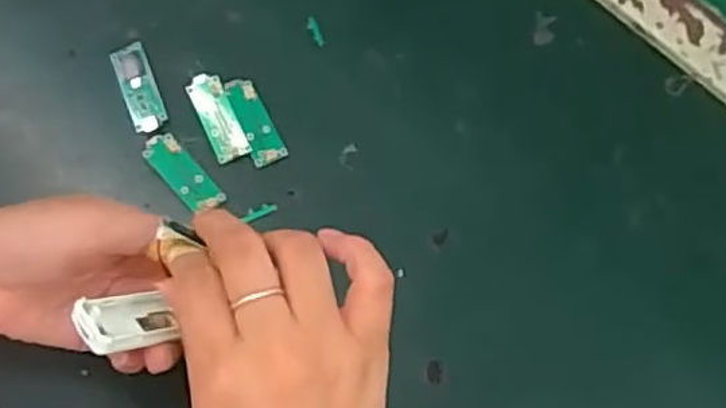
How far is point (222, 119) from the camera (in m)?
0.441
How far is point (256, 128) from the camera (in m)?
0.438
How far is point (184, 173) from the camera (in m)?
0.427
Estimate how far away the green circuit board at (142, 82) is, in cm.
44.2
